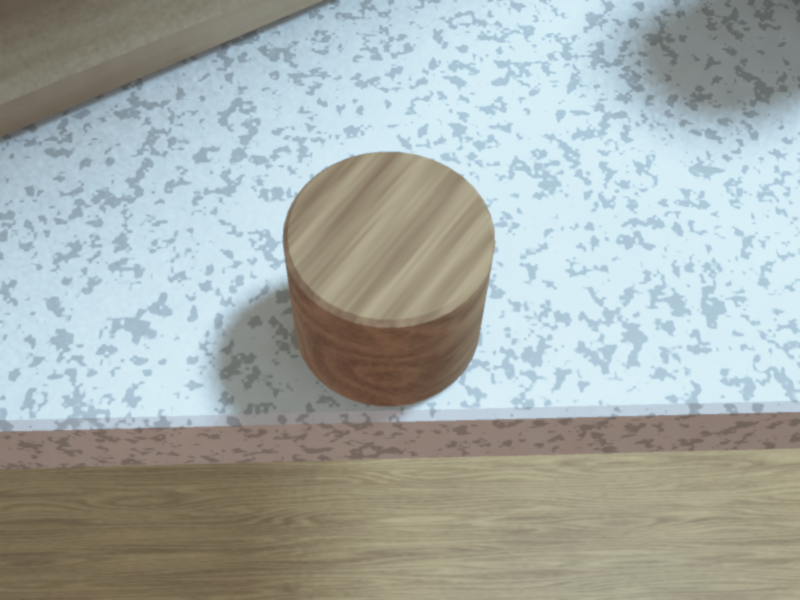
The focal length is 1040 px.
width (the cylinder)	4.3 centimeters
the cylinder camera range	21.4 centimeters
